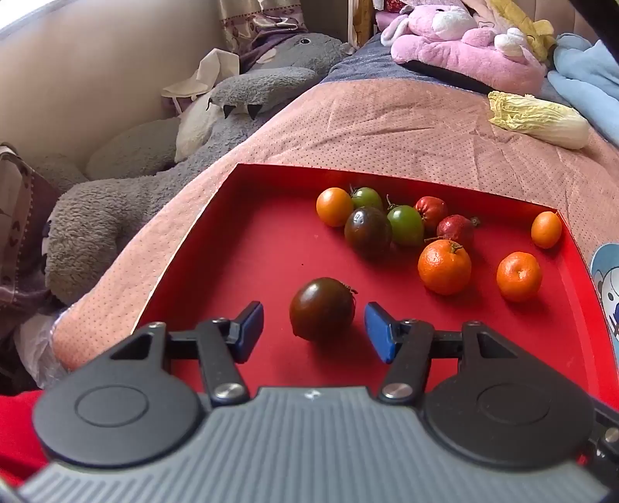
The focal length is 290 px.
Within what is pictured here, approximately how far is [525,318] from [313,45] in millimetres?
1267

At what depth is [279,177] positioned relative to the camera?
26.3cm

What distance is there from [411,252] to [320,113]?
0.254 meters

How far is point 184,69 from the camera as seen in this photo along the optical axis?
104.0 centimetres

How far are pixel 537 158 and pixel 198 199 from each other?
465mm

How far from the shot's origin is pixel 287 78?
2.511 ft

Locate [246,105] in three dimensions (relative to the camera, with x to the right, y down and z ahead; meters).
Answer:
(-0.185, -0.363, 0.716)

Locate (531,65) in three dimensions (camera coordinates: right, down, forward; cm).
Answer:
(44.3, -35.2, 37.7)

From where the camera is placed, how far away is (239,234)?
0.239m

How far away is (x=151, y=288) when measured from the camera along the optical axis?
213 mm

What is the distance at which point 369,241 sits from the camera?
0.202 m

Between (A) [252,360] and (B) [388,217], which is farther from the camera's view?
(B) [388,217]

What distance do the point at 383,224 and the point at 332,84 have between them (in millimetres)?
421

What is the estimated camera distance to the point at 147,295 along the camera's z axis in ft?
0.683

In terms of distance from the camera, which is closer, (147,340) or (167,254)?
(147,340)

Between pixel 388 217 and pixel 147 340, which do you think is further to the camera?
pixel 388 217

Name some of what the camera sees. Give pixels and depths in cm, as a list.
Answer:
- red tray (240, 248): 22.8 cm

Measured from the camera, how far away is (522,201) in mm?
223
